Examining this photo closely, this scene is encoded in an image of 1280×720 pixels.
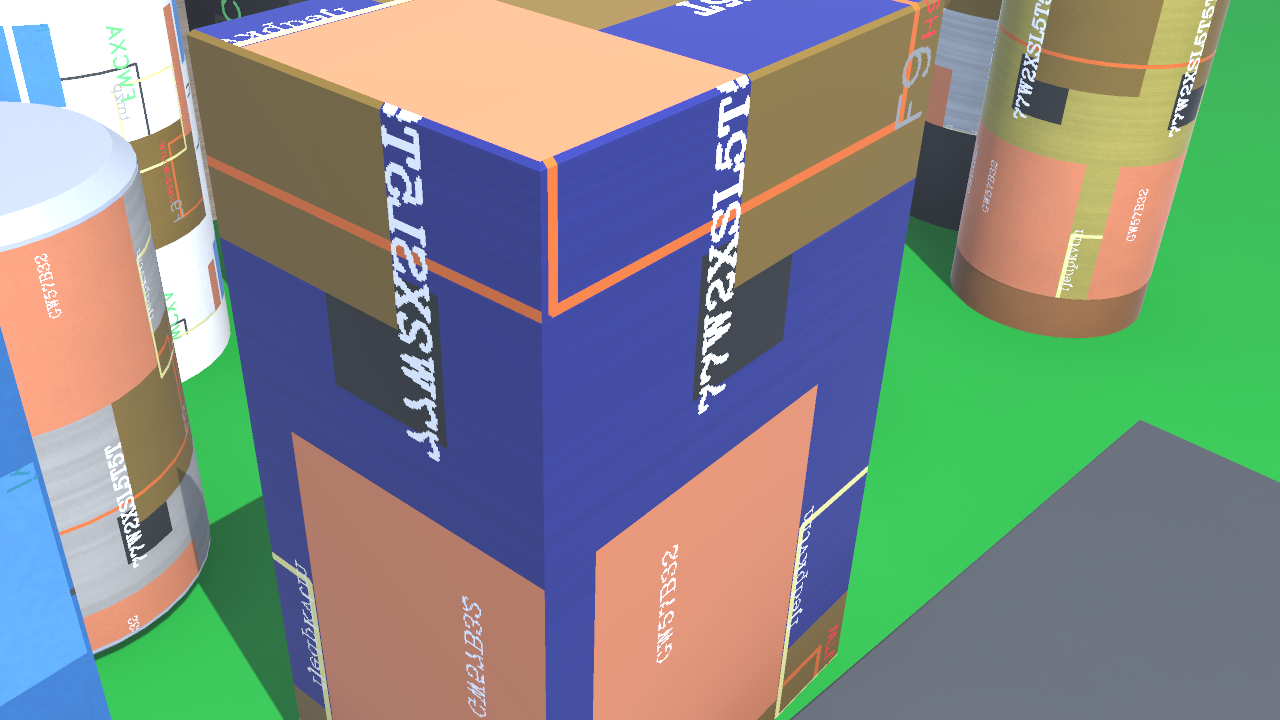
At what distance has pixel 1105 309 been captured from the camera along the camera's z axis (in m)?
0.417

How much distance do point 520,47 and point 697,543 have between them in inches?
3.45

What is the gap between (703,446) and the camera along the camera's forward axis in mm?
201

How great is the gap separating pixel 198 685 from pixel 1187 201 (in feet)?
1.408

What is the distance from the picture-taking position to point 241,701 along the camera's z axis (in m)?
0.276

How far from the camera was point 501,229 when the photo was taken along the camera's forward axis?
0.500 feet

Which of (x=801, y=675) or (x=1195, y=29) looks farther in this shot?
(x=1195, y=29)

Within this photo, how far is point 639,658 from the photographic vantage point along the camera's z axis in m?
0.211

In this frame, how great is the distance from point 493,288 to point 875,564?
0.628 ft

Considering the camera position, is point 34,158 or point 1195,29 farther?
point 1195,29

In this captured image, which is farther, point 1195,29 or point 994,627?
point 1195,29

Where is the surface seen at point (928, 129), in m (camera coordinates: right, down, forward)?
(0.111, -0.089, 0.477)

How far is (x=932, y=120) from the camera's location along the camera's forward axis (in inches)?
18.66

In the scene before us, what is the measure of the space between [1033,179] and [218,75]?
0.288 meters

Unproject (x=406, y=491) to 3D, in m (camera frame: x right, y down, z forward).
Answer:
(-0.036, 0.020, 0.193)

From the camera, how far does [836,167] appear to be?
7.92 inches

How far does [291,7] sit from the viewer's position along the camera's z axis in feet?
0.625

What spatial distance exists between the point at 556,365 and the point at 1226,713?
0.173 m

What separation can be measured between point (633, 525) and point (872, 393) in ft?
0.252

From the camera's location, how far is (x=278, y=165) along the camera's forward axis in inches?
7.04

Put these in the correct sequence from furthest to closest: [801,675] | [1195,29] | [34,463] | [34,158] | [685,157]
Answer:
[1195,29]
[801,675]
[34,158]
[685,157]
[34,463]

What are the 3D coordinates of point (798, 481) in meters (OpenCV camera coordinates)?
(0.030, 0.023, 0.236)

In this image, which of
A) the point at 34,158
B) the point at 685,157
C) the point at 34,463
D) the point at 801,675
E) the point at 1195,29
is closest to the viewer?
the point at 34,463
